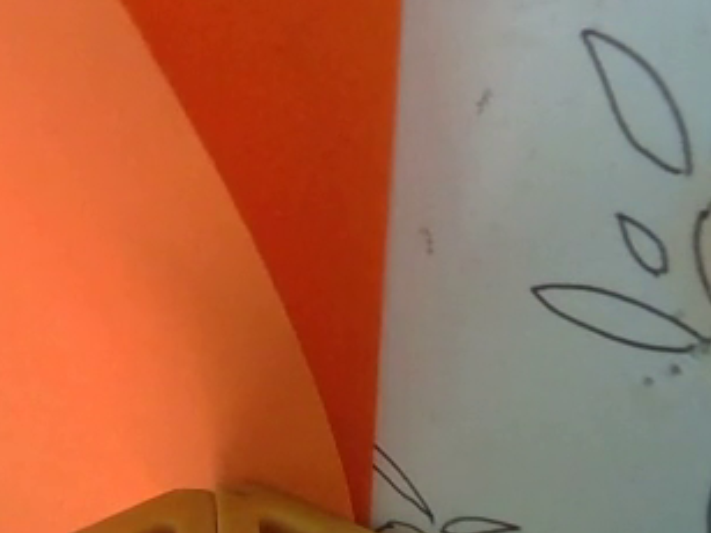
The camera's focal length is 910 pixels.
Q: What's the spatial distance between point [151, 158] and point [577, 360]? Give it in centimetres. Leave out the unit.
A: 4.1
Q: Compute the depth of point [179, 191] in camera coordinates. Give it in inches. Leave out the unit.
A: 3.2
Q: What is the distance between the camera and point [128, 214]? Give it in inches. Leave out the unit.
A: 3.5
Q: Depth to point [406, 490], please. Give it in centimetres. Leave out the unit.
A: 8.1
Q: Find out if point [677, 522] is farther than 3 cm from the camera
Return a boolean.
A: True
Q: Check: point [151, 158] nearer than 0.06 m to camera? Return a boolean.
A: False
